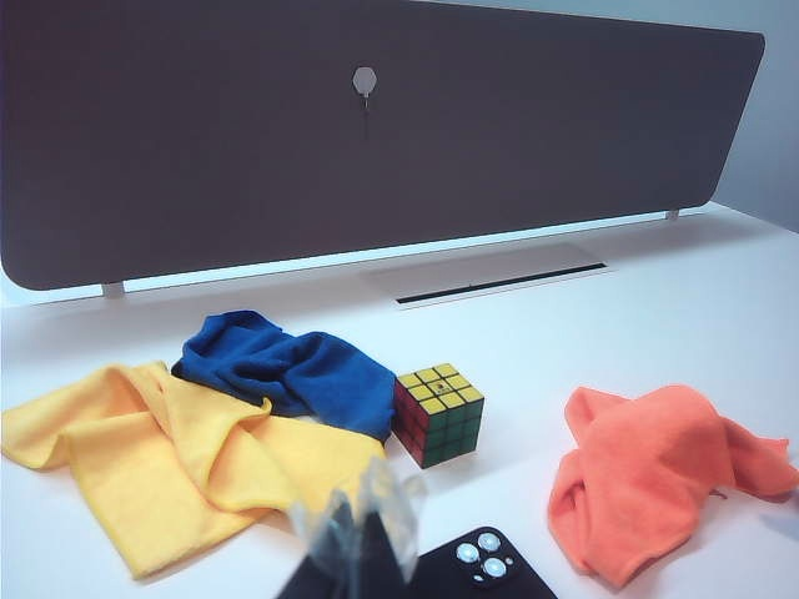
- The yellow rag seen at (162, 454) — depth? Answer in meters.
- 0.457 meters
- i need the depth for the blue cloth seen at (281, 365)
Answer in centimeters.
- 53.3 centimeters
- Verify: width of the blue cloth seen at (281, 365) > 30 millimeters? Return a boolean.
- true
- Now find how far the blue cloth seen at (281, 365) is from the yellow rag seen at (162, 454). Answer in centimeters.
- 12.6 centimeters
